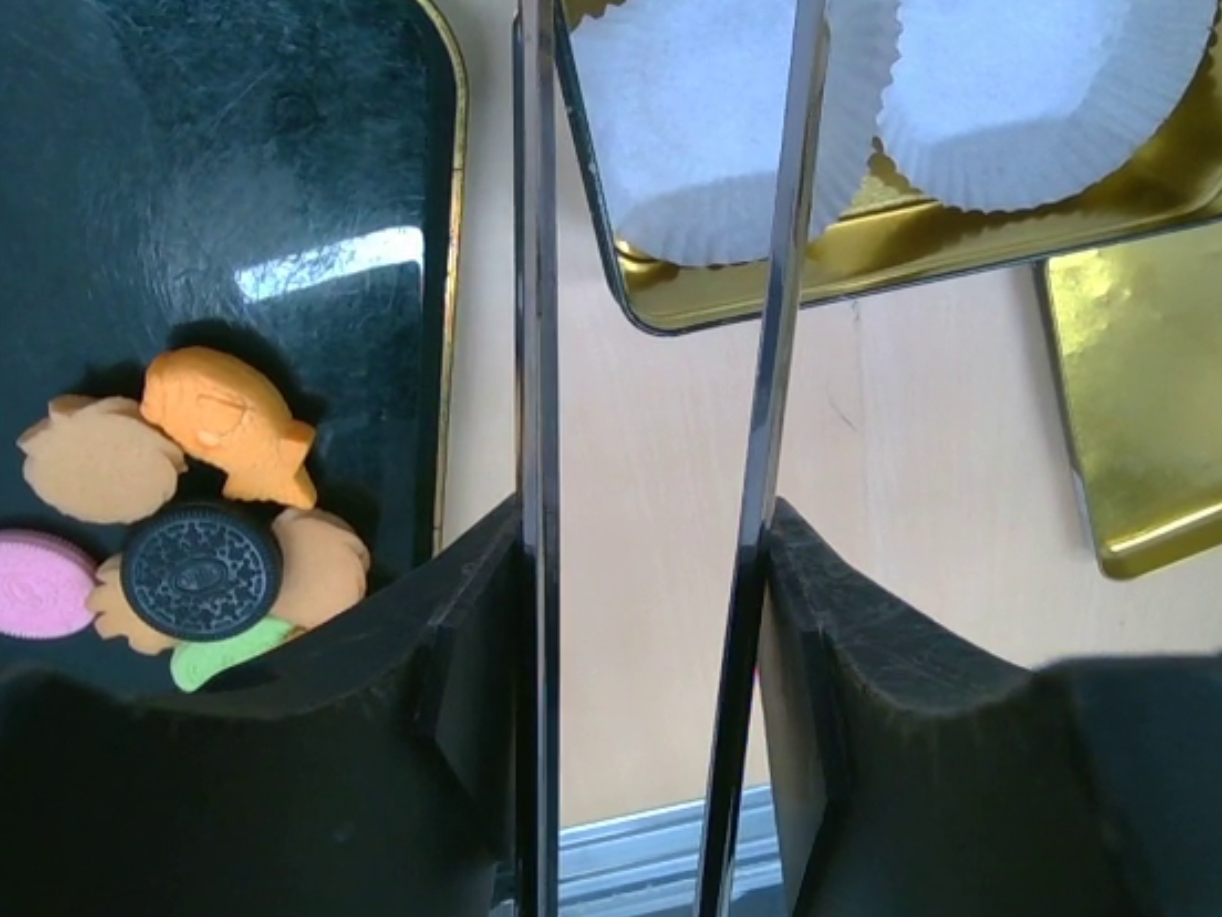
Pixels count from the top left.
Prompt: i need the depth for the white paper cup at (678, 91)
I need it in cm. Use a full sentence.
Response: The distance from the camera to the white paper cup at (678, 91) is 23 cm.

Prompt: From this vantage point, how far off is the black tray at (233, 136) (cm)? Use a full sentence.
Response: In this image, the depth of the black tray at (233, 136) is roughly 23 cm.

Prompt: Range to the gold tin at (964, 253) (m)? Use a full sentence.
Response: Relative to the camera, the gold tin at (964, 253) sits at a depth of 0.23 m.

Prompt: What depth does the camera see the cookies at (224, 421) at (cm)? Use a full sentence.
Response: Measured from the camera, the cookies at (224, 421) is 25 cm away.

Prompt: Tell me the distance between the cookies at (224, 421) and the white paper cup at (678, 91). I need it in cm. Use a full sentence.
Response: As the crow flies, the cookies at (224, 421) to the white paper cup at (678, 91) is 16 cm.

